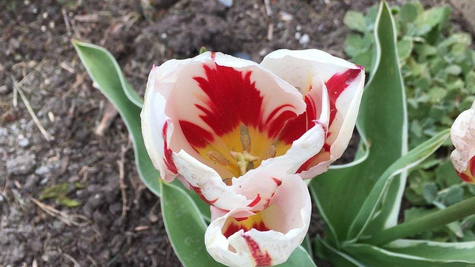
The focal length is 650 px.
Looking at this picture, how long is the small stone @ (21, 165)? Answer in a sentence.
The real-world length of the small stone @ (21, 165) comes to approximately 22 millimetres.
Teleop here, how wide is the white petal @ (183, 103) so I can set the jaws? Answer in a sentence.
The white petal @ (183, 103) has a width of 54 millimetres.
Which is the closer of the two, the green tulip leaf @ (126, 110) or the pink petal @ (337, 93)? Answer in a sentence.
When the green tulip leaf @ (126, 110) and the pink petal @ (337, 93) are compared by distance to the camera, the closer is the pink petal.
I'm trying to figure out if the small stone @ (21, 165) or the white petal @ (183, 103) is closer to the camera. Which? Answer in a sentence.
In the comparison between the small stone @ (21, 165) and the white petal @ (183, 103), the closer to the camera is the white petal.
